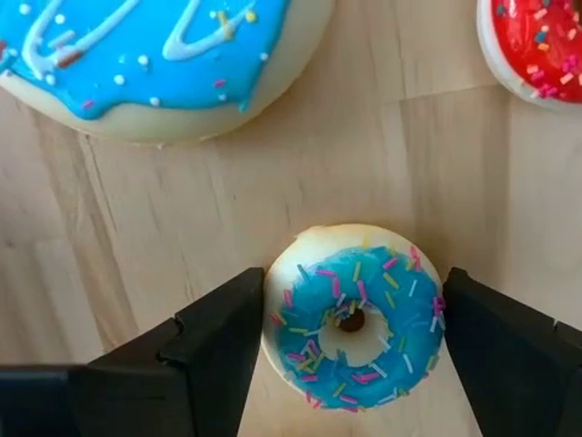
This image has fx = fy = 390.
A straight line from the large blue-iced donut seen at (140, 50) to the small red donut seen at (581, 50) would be 95 mm long.
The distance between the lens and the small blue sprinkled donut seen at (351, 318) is 96 mm.
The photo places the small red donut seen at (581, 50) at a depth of 83 mm.
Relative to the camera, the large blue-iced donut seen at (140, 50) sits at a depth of 78 mm.
